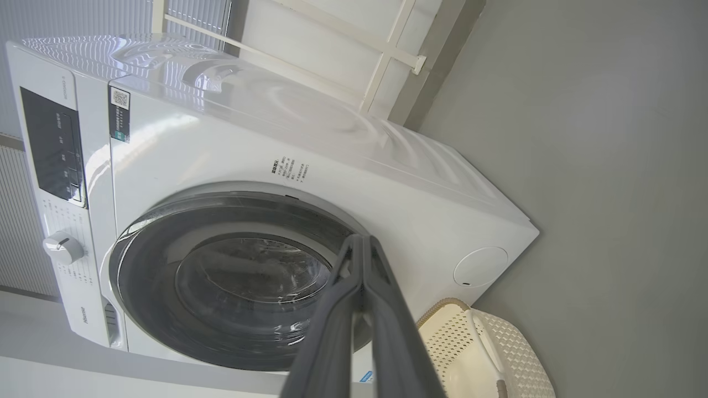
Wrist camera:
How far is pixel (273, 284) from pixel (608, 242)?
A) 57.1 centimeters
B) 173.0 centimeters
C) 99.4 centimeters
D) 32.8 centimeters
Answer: A
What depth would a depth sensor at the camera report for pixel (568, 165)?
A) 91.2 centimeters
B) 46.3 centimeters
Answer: B
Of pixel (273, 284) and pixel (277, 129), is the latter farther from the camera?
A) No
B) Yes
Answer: A
